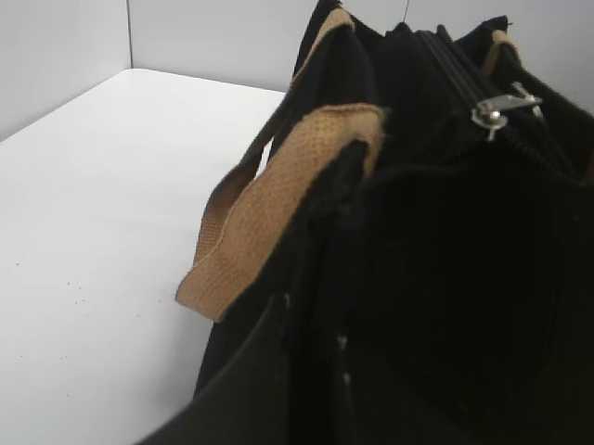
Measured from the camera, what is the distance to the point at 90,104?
531 millimetres

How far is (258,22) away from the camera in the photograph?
1.931 ft

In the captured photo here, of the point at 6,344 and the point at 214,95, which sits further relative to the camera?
the point at 214,95

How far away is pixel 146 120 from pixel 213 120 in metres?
0.074

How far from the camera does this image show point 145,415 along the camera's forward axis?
221 mm

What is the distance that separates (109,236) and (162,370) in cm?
13.2

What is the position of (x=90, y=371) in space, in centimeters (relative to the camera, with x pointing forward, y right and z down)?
(24.0, -10.8, 8.5)

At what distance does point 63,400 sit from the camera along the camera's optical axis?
22.4cm

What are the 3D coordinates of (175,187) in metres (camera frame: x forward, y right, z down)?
(0.401, -0.106, -0.017)

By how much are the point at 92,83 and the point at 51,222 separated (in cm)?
27.8

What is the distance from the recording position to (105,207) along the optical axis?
368 mm

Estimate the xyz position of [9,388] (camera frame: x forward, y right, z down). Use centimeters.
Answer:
(22.7, -14.2, 9.0)

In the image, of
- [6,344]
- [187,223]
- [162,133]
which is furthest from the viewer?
[162,133]

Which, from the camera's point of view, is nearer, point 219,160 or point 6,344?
point 6,344

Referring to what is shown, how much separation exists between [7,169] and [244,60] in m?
0.323

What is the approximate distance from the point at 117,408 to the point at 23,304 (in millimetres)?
100

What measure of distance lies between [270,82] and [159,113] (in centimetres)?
16.8

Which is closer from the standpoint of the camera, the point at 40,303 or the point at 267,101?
the point at 40,303

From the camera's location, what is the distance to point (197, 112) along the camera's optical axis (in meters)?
0.542

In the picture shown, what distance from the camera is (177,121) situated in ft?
1.686

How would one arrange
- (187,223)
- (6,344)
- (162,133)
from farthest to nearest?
(162,133)
(187,223)
(6,344)

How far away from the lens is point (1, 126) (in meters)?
0.437

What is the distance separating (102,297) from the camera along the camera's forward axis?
0.286 metres
